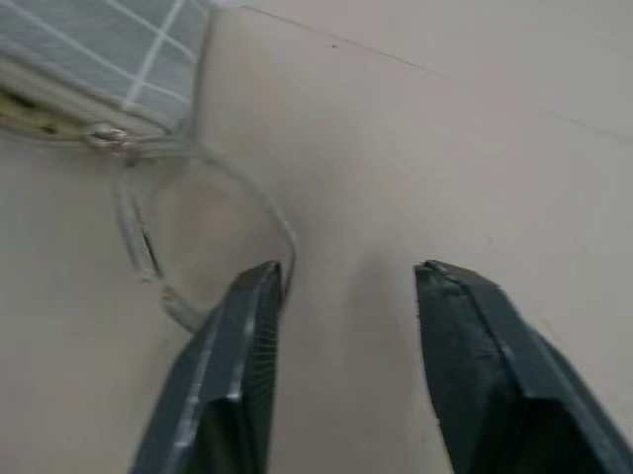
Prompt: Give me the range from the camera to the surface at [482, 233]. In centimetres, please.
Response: Roughly 14.8 cm.

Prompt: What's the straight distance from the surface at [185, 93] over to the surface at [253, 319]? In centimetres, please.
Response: That's roughly 10.9 cm.

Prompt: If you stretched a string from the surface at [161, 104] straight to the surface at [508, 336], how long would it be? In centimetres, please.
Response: I get 12.7 cm.

